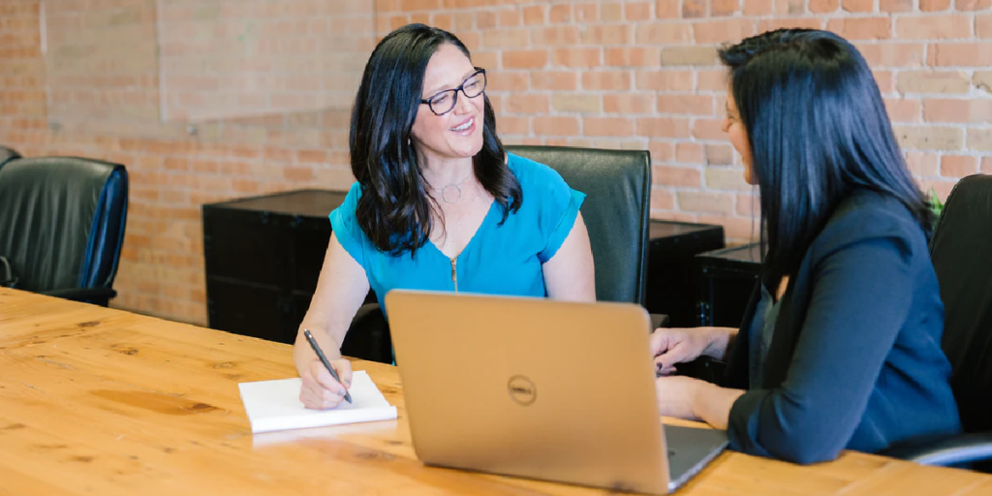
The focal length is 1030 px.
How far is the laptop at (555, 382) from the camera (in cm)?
109.5
